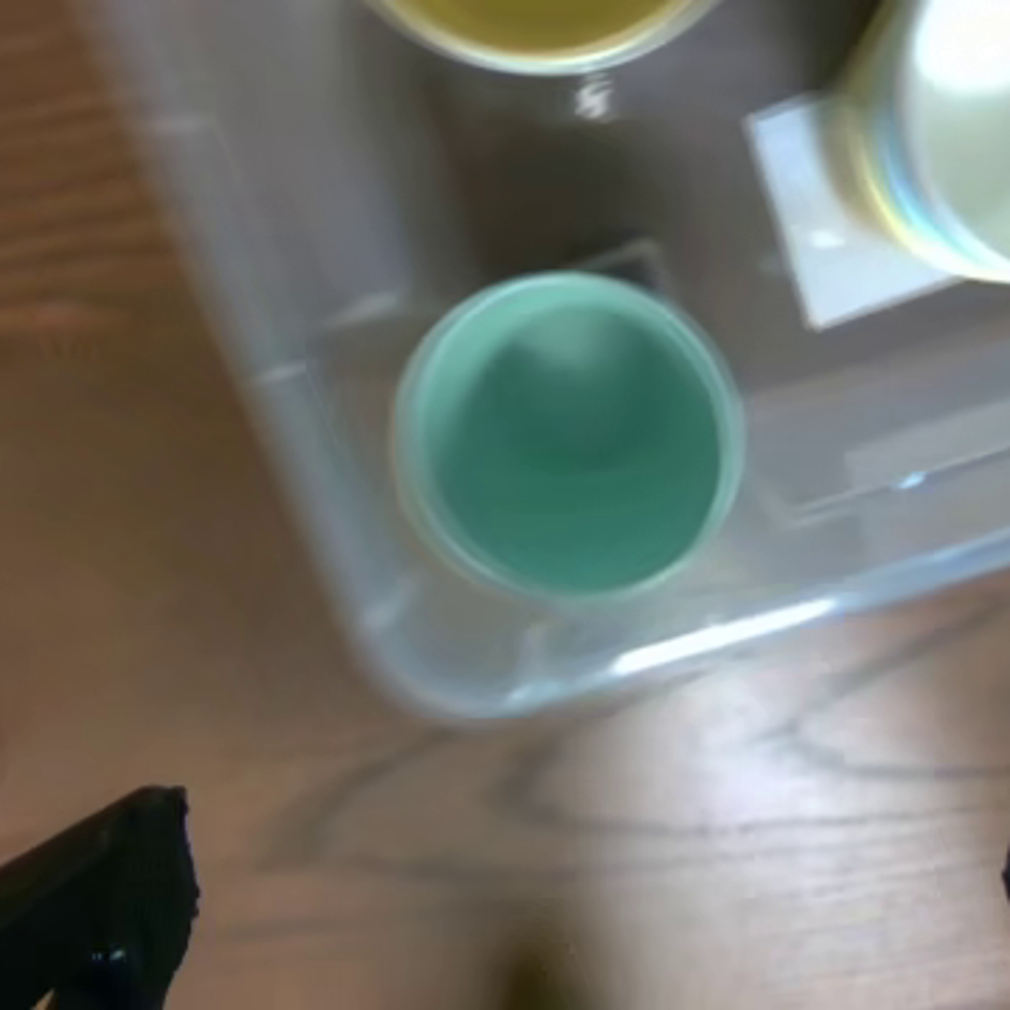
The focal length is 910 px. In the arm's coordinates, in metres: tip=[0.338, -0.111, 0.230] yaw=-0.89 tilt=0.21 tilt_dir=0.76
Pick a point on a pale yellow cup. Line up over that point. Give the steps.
Pale yellow cup: pixel (548, 46)
Where the gripper would land: (587, 509)
Error right in the image ≈ -0.011 m
Error up in the image ≈ 0.115 m
Image right, in the arm's axes = (cos(yaw), sin(yaw)) = (cos(-0.89), sin(-0.89)) = (0.629, -0.777)
Image up, in the arm's axes = (-sin(yaw), cos(yaw)) = (0.777, 0.629)
Move = error right × image right + error up × image up = -0.011 × (0.629, -0.777) + 0.115 × (0.777, 0.629) = (0.082, 0.081) m
New position = tip + move = (0.338, -0.111) + (0.082, 0.081) = (0.420, -0.030) m
Length of the move = √(0.082² + 0.081²) = 0.115 m
Lined up to begin with (within 0.02 m)? 0.115 ≥ 0.02, so no
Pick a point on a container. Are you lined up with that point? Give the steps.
Container: pixel (1002, 422)
Where the gripper would land: (587, 509)
Error right in the image ≈ 0.145 m
Error up in the image ≈ 0.010 m
Image right, in the arm's axes = (cos(yaw), sin(yaw)) = (cos(-0.89), sin(-0.89)) = (0.629, -0.777)
Image up, in the arm's axes = (-sin(yaw), cos(yaw)) = (0.777, 0.629)
Move = error right × image right + error up × image up = 0.145 × (0.629, -0.777) + 0.010 × (0.777, 0.629) = (0.099, -0.106) m
New position = tip + move = (0.338, -0.111) + (0.099, -0.106) = (0.437, -0.217) m
Length of the move = √(0.099² + (-0.106)²) = 0.145 m
Lined up (within 0.02 m)? 0.145 ≥ 0.02, so no
